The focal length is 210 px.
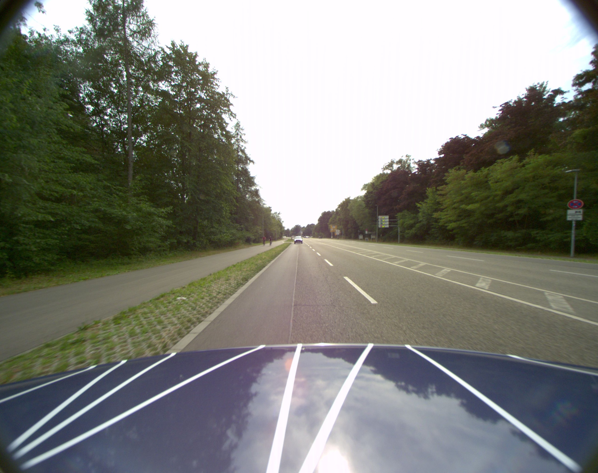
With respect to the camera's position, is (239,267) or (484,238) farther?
(484,238)

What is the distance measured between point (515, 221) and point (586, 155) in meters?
6.11

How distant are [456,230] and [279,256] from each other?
19716 mm

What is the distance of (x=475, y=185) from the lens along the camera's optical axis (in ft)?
63.5

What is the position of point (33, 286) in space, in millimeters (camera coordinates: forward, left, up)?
(6893, 8751, -1575)

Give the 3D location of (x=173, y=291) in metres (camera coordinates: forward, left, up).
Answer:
(6.59, 3.99, -1.64)

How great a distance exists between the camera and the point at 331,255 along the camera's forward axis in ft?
55.6

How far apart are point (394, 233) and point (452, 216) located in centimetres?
2171

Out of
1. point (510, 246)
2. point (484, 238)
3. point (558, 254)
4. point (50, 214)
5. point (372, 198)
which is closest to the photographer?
point (50, 214)

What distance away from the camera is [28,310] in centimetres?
476

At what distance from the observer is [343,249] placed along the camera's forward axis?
2311 centimetres

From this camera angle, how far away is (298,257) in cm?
1619

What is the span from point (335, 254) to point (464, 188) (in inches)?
580

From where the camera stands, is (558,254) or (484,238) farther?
(484,238)

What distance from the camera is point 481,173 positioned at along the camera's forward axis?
18.6 metres

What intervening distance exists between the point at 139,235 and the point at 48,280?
16.6 feet

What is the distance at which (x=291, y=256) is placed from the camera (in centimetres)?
1744

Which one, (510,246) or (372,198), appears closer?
(510,246)

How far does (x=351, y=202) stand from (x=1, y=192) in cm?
7931

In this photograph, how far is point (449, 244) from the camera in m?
27.1

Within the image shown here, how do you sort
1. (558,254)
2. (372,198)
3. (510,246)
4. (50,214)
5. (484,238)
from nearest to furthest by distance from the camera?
(50,214) < (558,254) < (510,246) < (484,238) < (372,198)

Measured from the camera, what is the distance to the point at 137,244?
12.2 metres

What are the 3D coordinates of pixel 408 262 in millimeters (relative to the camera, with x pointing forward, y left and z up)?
(11741, -6064, -1338)
